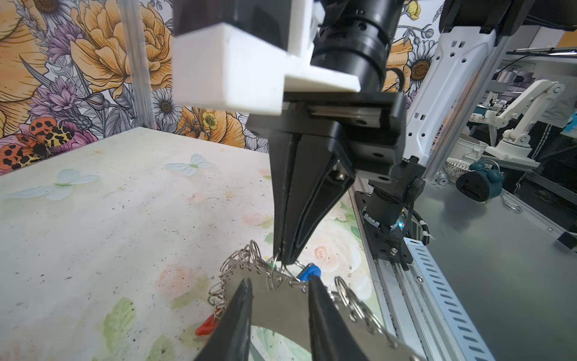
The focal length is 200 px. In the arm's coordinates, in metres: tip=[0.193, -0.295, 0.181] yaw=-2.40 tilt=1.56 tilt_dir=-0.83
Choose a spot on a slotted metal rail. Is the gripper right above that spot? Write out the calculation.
Slotted metal rail: pixel (437, 281)
Spot straight below the gripper: below the image
Gap right in the image ≈ 0.285 m
Gap up in the image ≈ 0.156 m
Image right, in the arm's axes = (cos(yaw), sin(yaw)) = (cos(-2.40), sin(-2.40)) = (-0.737, -0.675)
Image up, in the arm's axes = (-sin(yaw), cos(yaw)) = (0.675, -0.737)
Move = gap right * image right + gap up * image up = 0.285 * (-0.737, -0.675) + 0.156 * (0.675, -0.737) = (-0.105, -0.307) m
Target = tip + move = (0.193, -0.295) + (-0.105, -0.307) = (0.088, -0.602) m
Length of the move = sqrt((-0.105)^2 + (-0.307)^2) = 0.324 m
Lined up (within 0.02 m)? 0.324 >= 0.02, so no
